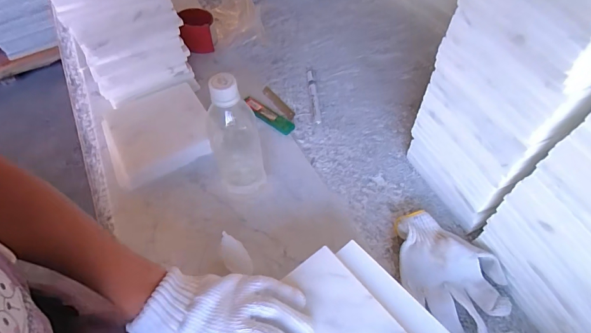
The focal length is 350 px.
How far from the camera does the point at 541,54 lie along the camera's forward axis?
301 millimetres

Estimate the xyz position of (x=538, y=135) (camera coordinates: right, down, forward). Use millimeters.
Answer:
(232, -30, 338)

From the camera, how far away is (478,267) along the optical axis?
449 mm

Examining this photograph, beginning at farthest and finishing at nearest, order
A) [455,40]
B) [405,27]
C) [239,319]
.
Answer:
[405,27] → [455,40] → [239,319]

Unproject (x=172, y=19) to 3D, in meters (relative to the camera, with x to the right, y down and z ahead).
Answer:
(-0.202, -0.242, 0.581)

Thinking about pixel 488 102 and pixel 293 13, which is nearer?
pixel 488 102

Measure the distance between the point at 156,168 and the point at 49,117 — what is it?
177.0 cm

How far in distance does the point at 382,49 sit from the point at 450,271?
0.493 metres

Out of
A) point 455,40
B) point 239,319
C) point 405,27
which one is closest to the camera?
point 239,319

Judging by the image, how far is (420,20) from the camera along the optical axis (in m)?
0.809

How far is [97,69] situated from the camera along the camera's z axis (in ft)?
1.882

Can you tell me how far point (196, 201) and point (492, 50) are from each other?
1.375 feet

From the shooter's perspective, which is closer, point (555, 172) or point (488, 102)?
point (555, 172)

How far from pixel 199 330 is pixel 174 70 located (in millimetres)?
477

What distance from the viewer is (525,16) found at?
0.306 meters

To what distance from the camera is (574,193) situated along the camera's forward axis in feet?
1.065

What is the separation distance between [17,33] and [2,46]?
120 millimetres

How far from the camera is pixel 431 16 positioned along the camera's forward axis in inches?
31.56

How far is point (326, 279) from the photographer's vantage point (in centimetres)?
37.5

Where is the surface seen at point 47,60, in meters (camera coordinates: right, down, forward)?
(-1.311, -0.561, 1.875)

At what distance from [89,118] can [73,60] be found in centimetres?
21.5

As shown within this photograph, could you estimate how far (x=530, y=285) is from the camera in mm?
419
